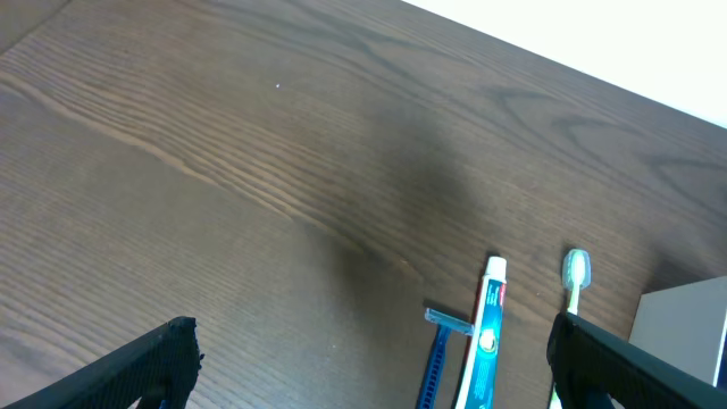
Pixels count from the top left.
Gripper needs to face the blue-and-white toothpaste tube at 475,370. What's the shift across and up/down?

Right by 9.1 centimeters, down by 18.6 centimeters.

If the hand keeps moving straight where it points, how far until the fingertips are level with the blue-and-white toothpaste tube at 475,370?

14.3 centimeters.

